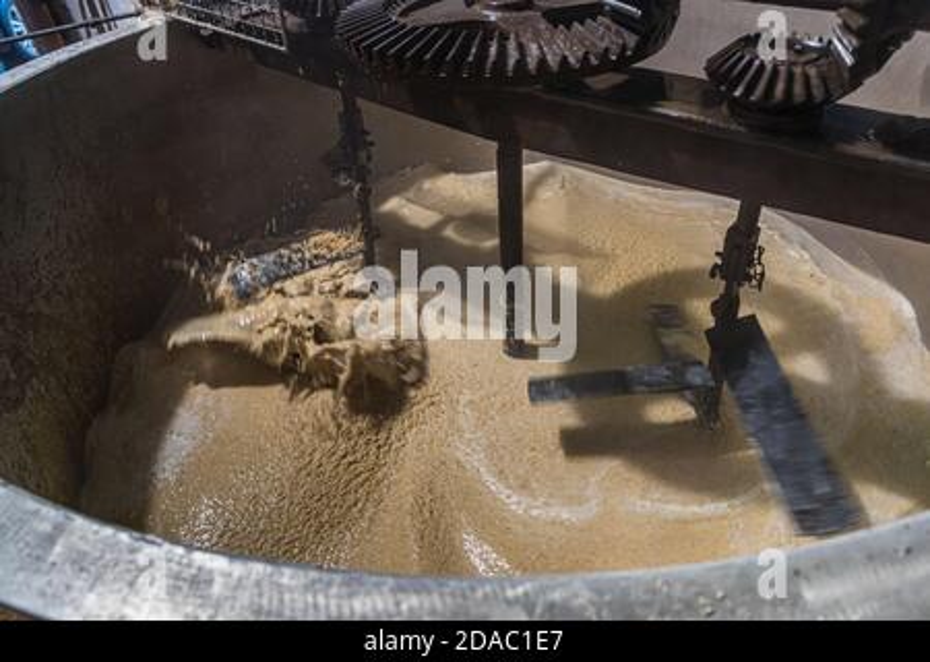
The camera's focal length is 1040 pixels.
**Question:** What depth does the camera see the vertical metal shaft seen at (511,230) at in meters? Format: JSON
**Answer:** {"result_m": 3.74}

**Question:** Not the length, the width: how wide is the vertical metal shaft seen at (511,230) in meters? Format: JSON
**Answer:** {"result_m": 0.08}

